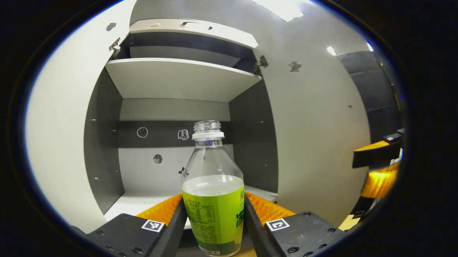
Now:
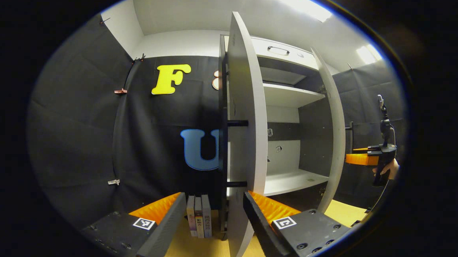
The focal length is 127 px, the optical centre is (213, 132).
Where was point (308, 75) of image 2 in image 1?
[242, 56]
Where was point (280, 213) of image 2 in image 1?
on the gripper
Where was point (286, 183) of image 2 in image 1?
hidden
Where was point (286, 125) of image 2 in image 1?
hidden
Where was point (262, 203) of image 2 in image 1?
on the gripper
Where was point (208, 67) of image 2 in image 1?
hidden
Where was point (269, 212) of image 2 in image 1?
on the gripper
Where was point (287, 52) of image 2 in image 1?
[210, 28]
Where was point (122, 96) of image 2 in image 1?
out of view
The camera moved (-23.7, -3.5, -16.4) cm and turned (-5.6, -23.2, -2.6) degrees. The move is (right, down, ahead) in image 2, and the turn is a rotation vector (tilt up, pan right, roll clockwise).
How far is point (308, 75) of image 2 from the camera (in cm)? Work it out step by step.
Same point in image 1: (242, 56)
Lens distortion: too large to triangulate
Depth by eye ≈ 50.2 cm
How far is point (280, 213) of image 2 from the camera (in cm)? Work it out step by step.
Same point in image 1: it moves with the camera, so can't triangulate
Depth by eye ≈ 7.6 cm
